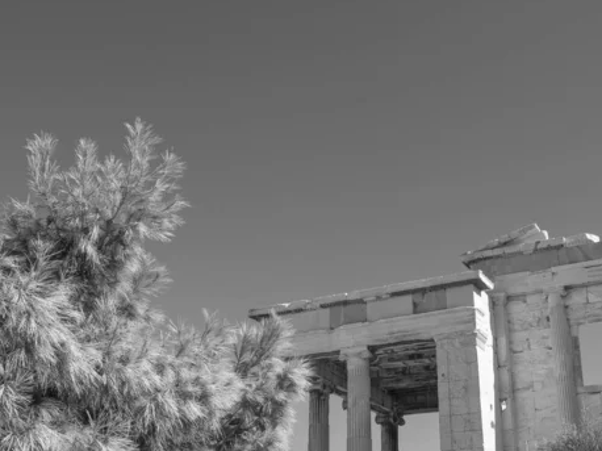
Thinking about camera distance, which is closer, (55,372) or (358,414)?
(55,372)

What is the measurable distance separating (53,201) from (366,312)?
47.9ft

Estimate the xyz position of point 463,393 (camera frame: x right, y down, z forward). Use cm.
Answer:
(392, 406, 1863)

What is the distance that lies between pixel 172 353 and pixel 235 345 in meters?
1.48

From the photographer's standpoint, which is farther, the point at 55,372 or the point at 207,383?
the point at 207,383

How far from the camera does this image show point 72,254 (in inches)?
284

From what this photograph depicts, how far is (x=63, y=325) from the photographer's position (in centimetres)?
650

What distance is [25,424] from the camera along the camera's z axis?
6060 mm

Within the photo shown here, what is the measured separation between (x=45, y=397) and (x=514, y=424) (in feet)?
53.6

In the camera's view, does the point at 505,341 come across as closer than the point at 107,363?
No

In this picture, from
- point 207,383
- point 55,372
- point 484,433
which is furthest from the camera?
point 484,433

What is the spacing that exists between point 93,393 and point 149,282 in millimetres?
1421

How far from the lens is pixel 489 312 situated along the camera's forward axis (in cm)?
2123

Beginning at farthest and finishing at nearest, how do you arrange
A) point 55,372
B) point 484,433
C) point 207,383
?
point 484,433 → point 207,383 → point 55,372

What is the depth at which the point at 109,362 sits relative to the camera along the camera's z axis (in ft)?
22.4

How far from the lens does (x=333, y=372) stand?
23.8 metres

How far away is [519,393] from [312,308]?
6111 millimetres

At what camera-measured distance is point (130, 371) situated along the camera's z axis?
6841 mm

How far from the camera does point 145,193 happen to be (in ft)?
24.7

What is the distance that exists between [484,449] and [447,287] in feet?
13.6

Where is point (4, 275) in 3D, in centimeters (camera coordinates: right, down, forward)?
(-238, 40, 637)

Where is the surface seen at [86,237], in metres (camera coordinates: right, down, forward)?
(-1.96, 0.11, 7.19)

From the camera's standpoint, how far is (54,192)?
24.2 feet
